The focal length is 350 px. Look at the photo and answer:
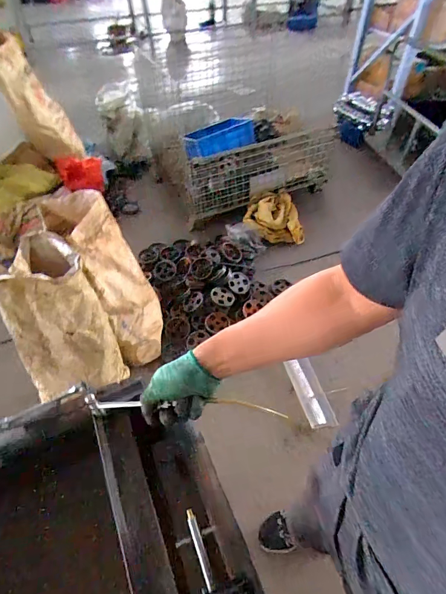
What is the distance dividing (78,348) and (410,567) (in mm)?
1036

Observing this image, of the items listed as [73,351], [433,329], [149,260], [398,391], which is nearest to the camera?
[433,329]

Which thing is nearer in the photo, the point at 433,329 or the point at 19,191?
the point at 433,329

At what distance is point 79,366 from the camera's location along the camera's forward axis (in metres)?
1.154

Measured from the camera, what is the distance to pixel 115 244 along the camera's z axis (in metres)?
1.264

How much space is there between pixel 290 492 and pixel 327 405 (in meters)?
0.360

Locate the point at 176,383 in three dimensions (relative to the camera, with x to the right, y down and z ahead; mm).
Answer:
(-68, 125, 502)

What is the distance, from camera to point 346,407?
50.76 inches

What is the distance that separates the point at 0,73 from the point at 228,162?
108.8 centimetres

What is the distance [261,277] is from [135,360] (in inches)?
30.05

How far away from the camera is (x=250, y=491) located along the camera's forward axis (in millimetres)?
1310

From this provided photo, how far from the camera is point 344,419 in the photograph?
1294 mm

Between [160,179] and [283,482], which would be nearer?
[283,482]

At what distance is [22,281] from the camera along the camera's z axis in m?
0.939

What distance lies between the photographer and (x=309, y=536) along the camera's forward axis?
106.6 cm

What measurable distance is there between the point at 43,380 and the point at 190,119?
2044mm

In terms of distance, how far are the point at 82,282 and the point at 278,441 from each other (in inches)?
36.75

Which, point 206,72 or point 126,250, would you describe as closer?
point 126,250

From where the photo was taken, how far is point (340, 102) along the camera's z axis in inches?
98.01

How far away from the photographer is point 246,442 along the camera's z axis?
1.341 m

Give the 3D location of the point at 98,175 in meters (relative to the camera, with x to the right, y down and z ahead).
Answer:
(-0.756, -0.738, 2.106)

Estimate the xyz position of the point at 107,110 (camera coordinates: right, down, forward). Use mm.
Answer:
(-758, -1224, 2275)

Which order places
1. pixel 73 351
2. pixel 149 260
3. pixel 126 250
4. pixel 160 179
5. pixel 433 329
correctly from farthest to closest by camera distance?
1. pixel 160 179
2. pixel 149 260
3. pixel 126 250
4. pixel 73 351
5. pixel 433 329
